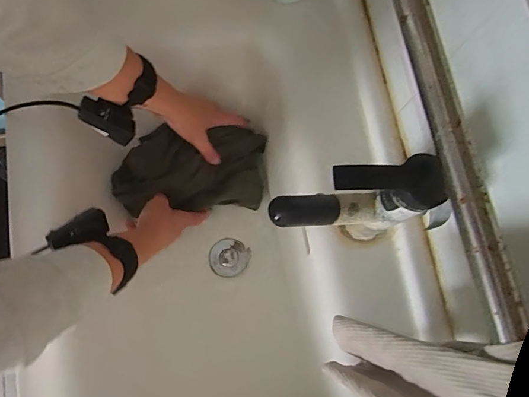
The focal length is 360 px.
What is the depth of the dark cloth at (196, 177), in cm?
55.4
